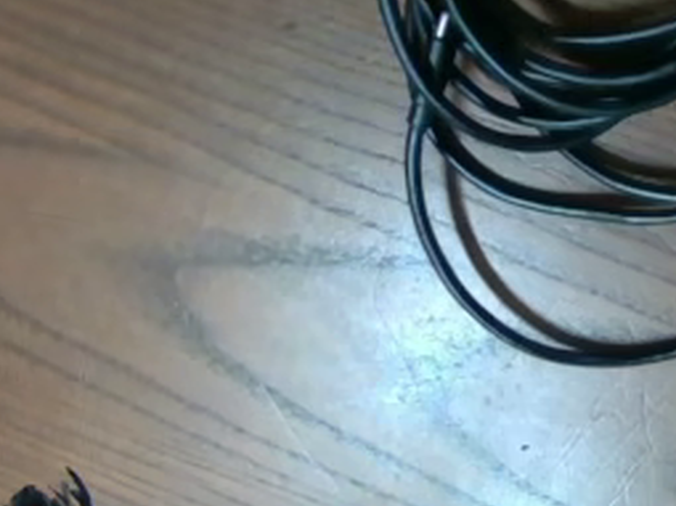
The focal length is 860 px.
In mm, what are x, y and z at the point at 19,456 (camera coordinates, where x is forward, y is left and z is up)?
(349, 117, -77)

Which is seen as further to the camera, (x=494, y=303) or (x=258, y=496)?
(x=258, y=496)

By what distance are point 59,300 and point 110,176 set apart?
5.2cm

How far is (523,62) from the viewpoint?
0.717 feet

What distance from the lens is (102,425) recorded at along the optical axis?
330 mm

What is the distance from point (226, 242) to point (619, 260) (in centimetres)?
12.6

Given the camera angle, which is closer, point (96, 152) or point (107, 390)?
point (96, 152)

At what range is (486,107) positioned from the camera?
0.237m

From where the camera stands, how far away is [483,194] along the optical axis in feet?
0.834

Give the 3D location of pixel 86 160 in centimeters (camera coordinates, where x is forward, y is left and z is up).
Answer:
(30.0, 8.0, 3.0)

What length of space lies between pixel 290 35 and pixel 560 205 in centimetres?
9.5

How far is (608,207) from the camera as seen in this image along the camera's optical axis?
0.792ft

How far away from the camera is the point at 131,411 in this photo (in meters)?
0.324

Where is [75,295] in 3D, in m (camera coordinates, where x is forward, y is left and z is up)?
(0.317, 0.088, -0.015)

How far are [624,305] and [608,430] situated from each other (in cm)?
4.2

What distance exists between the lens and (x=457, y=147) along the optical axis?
0.822ft

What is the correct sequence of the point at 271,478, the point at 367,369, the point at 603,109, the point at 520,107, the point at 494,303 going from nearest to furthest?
the point at 603,109 < the point at 520,107 < the point at 494,303 < the point at 367,369 < the point at 271,478

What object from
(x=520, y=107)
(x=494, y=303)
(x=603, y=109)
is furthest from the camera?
(x=494, y=303)

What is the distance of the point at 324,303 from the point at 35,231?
0.344 ft

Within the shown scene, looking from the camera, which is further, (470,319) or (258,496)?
(258,496)

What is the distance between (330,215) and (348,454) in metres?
0.084

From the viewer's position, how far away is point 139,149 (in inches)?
11.47

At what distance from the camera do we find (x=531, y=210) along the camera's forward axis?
0.250 meters
